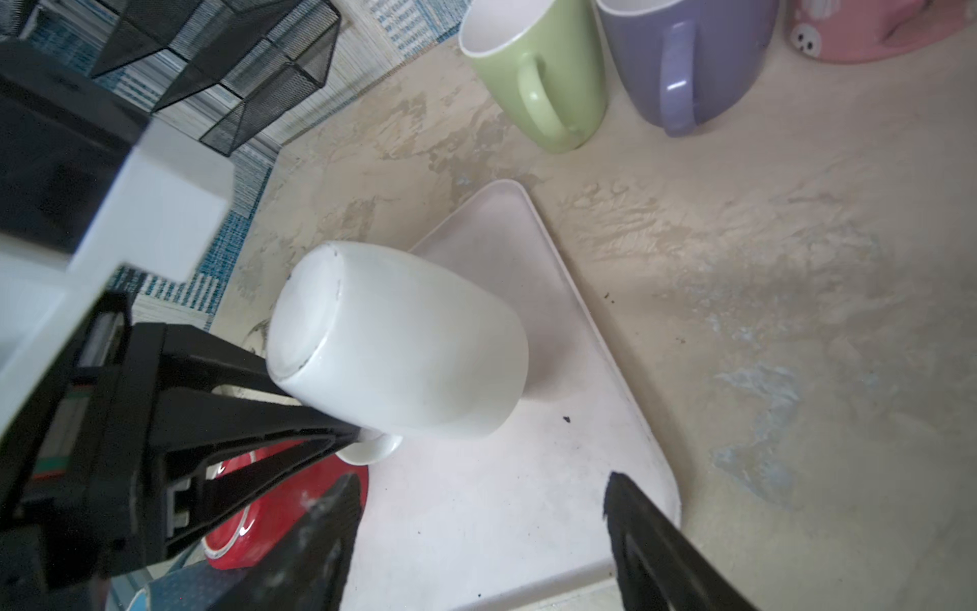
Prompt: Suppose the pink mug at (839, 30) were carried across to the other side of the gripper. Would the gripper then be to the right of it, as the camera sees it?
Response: yes

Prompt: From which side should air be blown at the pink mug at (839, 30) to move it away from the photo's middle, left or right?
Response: left

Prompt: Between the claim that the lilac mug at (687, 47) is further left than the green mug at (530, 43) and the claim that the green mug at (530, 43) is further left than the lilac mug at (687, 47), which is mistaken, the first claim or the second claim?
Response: the first claim

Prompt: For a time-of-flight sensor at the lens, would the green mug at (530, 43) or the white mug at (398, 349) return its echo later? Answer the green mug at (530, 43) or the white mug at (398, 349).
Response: the green mug

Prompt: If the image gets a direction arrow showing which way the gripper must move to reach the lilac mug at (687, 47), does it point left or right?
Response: right

